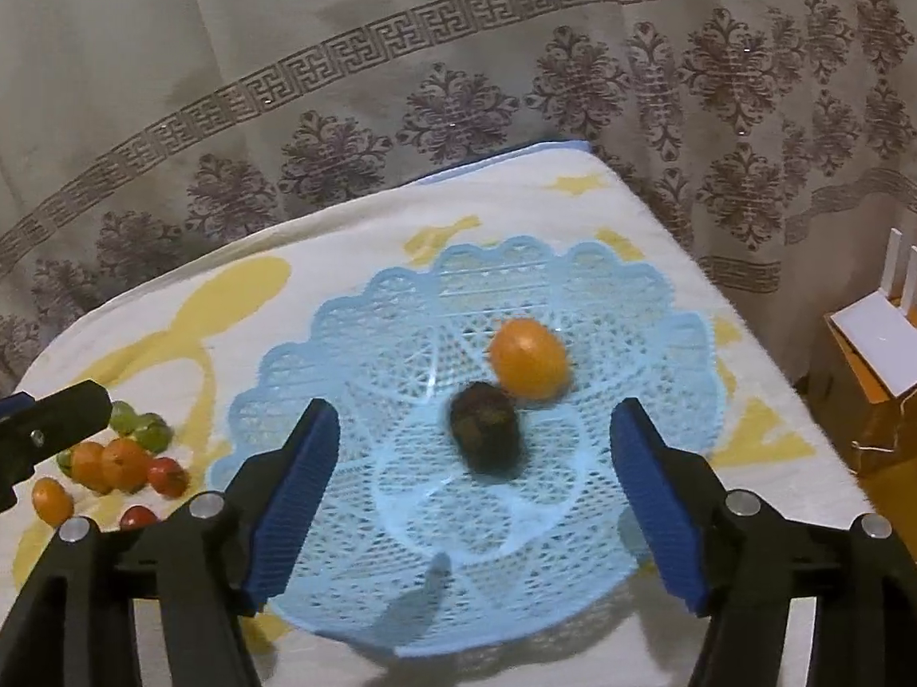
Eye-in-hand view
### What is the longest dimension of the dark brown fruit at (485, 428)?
around 4.4 centimetres

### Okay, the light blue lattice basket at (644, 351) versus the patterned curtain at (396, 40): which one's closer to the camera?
That would be the light blue lattice basket.

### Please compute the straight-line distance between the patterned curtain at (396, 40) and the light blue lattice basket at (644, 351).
Just about 45.0 centimetres.

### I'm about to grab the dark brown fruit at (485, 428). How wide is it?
Just about 3.0 centimetres.

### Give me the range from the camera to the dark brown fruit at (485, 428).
Somewhere near 20.3 centimetres.

